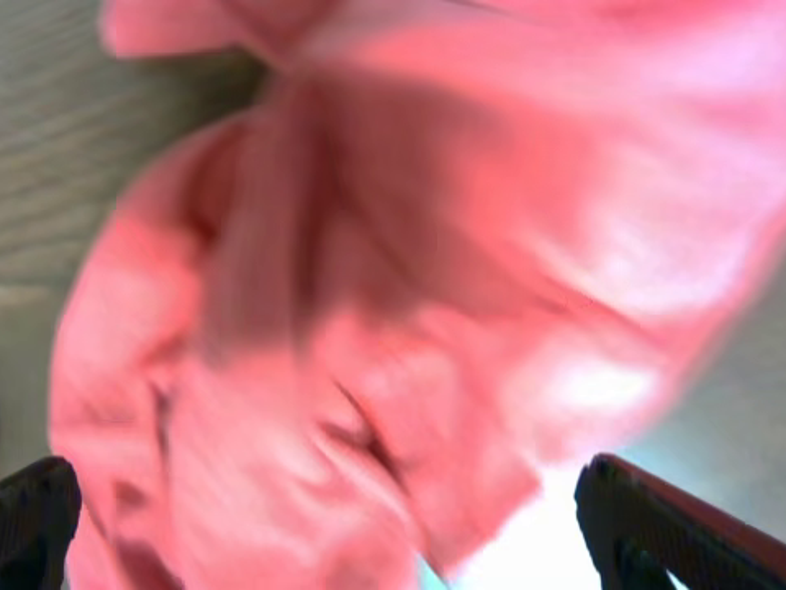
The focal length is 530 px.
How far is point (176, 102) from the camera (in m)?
0.230
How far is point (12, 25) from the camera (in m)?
0.236
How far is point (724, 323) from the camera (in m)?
0.209
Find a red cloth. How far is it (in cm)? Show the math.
Position in the image: (421, 276)
Endpoints: (72, 294), (754, 294)
Size in pixels = 754 - 72 = 682 px
True size ≈ 28.2 cm
Distance = focal length * true size / size in pixels = 530 * 28.2 / 682 = 21.9 cm
